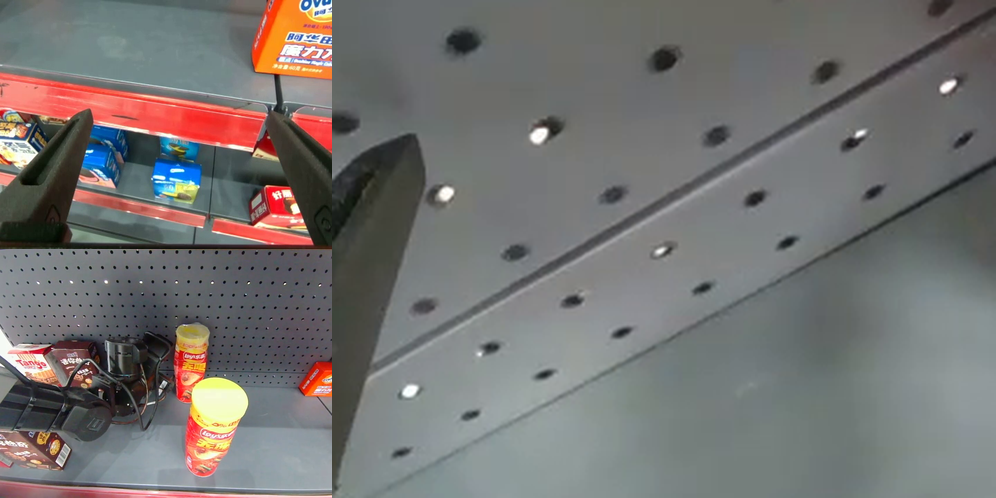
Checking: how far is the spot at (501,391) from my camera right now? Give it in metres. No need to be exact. Approximately 0.21 metres.
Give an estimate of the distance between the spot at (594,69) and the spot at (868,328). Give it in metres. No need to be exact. Approximately 0.11 metres.
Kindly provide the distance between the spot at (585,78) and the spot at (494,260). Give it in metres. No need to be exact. Approximately 0.05 metres.
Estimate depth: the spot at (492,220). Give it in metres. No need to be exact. Approximately 0.16 metres.
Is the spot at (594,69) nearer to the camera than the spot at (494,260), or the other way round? The spot at (594,69).
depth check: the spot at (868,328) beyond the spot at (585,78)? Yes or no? Yes.
